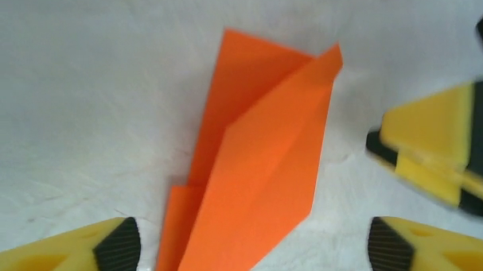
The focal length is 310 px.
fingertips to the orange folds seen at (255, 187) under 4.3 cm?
no
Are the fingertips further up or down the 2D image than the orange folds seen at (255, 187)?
down
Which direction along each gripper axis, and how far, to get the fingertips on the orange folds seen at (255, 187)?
right by 0.2 cm; down by 5.0 cm; forward by 8.3 cm
